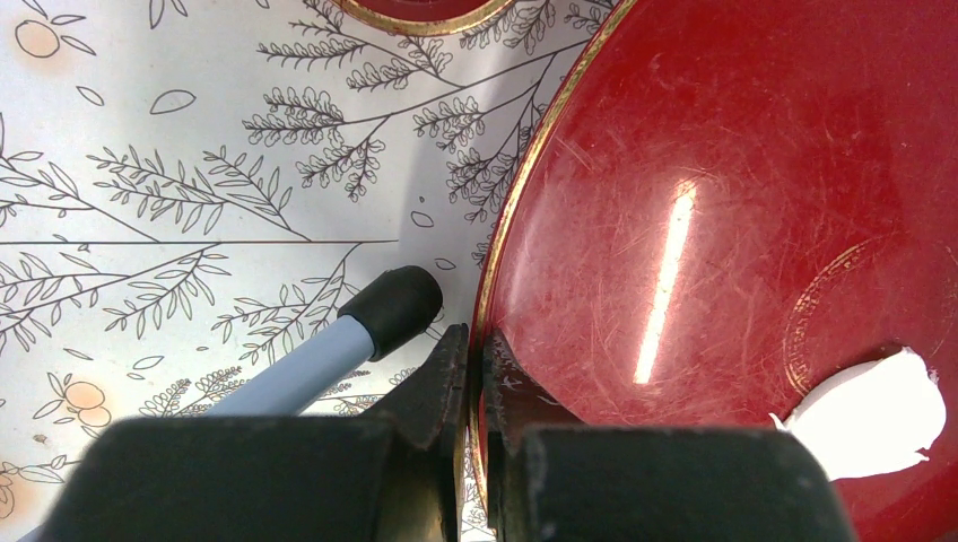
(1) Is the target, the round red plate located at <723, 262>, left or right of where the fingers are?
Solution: I'm going with right.
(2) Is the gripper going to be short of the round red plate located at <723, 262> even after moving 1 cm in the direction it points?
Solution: yes
